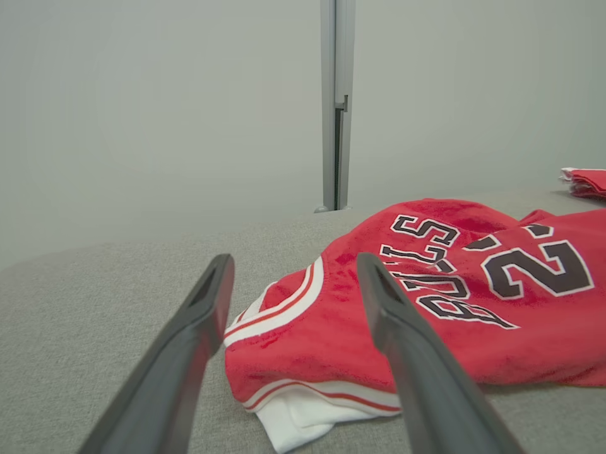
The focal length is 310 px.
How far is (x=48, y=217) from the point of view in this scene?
0.708 meters

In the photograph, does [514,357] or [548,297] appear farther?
[548,297]

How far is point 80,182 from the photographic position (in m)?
0.686

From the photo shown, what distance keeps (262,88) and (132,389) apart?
0.688 metres

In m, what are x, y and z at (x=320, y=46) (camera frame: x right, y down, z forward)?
(0.037, -0.372, 0.643)

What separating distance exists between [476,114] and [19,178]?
1.052 meters

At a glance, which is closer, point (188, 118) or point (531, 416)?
point (531, 416)

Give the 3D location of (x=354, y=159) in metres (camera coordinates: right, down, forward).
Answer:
(0.125, -0.162, 0.748)

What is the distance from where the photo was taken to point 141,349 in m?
0.233

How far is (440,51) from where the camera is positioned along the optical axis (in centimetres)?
66.2

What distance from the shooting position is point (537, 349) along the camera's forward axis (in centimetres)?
18.2

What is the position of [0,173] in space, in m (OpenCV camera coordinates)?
(-0.663, -0.118, 0.650)

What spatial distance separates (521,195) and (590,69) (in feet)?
1.649

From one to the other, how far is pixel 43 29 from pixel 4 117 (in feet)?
0.649

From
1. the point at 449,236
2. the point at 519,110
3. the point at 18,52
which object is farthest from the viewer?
the point at 519,110

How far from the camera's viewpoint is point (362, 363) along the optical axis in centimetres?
17.8

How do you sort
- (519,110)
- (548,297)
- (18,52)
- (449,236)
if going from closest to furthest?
(548,297), (449,236), (18,52), (519,110)

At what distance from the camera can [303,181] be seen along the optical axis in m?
0.764

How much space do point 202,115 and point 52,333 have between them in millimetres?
527

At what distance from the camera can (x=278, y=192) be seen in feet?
2.512

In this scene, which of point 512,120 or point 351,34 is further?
point 512,120

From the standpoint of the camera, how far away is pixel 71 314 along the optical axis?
27.8 cm

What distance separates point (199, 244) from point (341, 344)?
0.849ft
